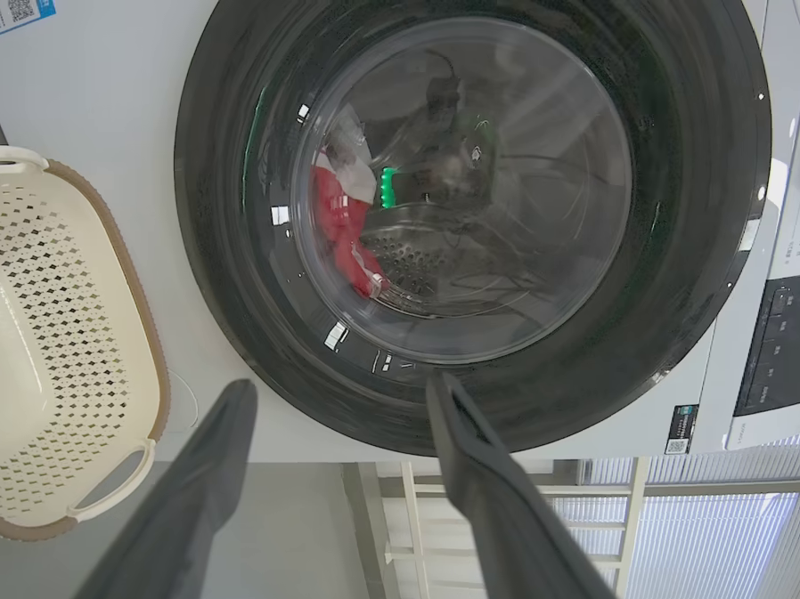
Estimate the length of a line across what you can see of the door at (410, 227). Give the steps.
Real size ≈ 45.8 cm
Edges: (182, 227), (746, 227)
Size in the image = 746 − 182 = 564 px
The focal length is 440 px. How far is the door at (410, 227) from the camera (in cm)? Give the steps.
Distance = focal length × real size / size in the image = 440 × 45.8 / 564 = 35.7 cm
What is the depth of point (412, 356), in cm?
43.5
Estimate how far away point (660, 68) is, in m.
0.297
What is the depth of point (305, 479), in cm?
119.9
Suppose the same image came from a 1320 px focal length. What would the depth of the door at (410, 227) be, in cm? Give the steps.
Distance = focal length × real size / size in the image = 1320 × 45.8 / 564 = 107.2 cm
